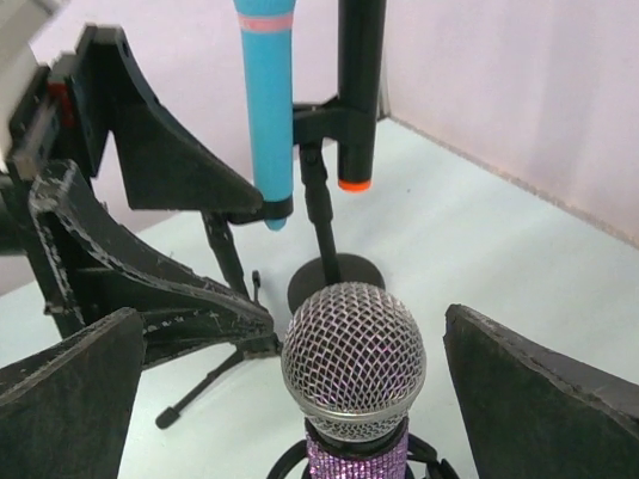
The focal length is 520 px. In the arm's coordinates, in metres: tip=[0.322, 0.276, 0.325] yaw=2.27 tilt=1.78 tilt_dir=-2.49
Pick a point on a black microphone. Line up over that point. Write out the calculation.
Black microphone: pixel (362, 66)
Going straight down, the gripper lands at: (312, 390)
Offset right in the image ≈ 0.048 m
Offset up in the image ≈ 0.306 m
Image right, in the arm's axes = (cos(yaw), sin(yaw)) = (cos(2.27), sin(2.27)) = (-0.644, 0.765)
Image up, in the arm's axes = (-sin(yaw), cos(yaw)) = (-0.765, -0.644)
Move = offset right × image right + offset up × image up = 0.048 × (-0.644, 0.765) + 0.306 × (-0.765, -0.644) = (-0.265, -0.160) m
New position = tip + move = (0.322, 0.276) + (-0.265, -0.160) = (0.057, 0.116) m
Distance to move = √((-0.265)² + (-0.160)²) = 0.310 m
Already lined up (within 0.02 m)? 0.310 ≥ 0.02, so no
